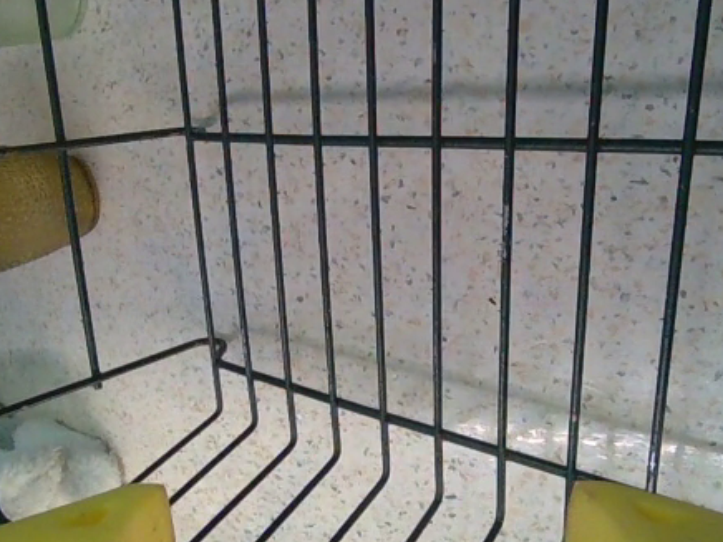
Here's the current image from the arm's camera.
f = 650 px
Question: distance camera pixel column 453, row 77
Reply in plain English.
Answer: The z-distance from the camera to pixel column 453, row 77 is 23.2 cm.

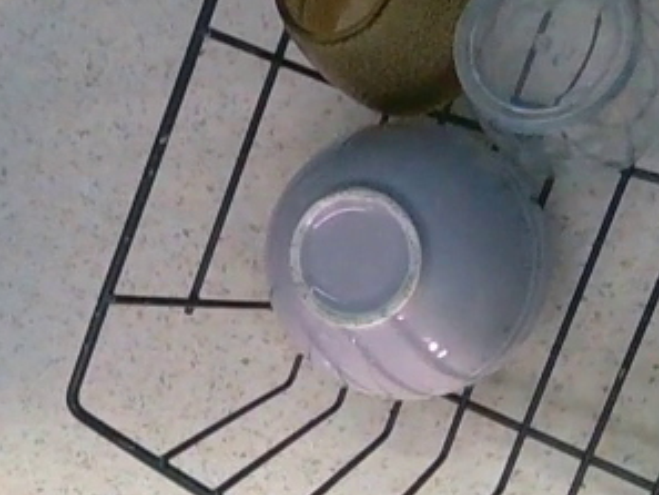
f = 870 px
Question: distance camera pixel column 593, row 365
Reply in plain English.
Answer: The z-distance from the camera to pixel column 593, row 365 is 37.5 cm.

